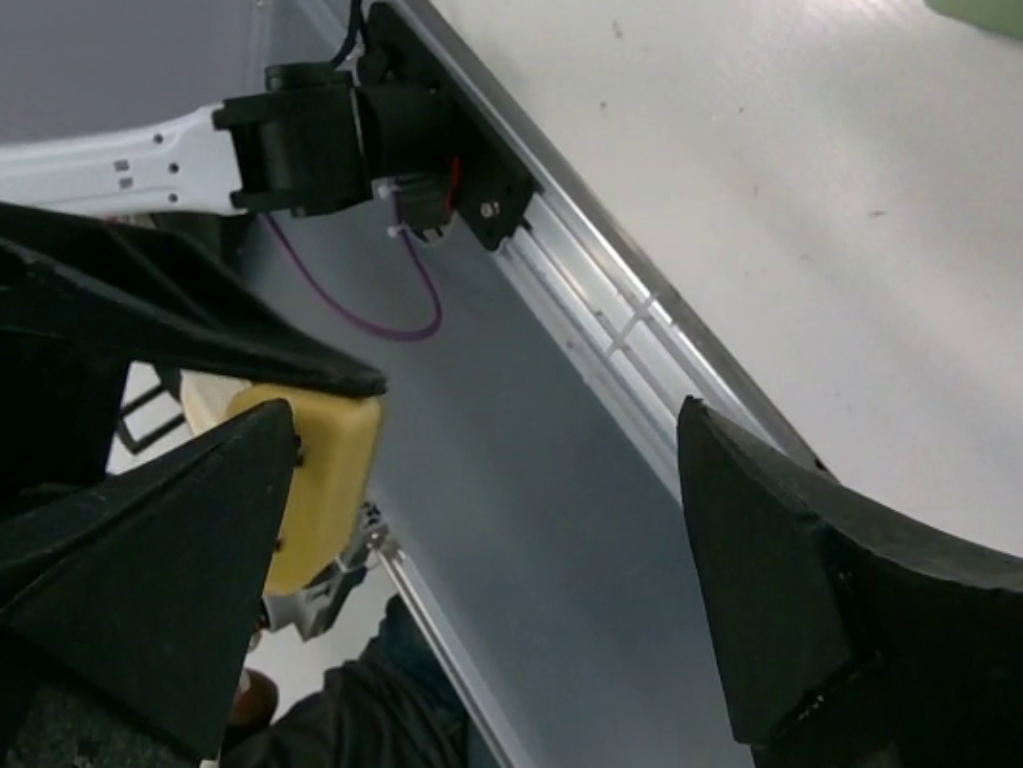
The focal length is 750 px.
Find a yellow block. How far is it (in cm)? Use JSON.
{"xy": [338, 428], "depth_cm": 15.4}
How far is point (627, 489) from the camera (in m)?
0.494
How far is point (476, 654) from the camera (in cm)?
76.1
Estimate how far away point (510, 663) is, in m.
0.707
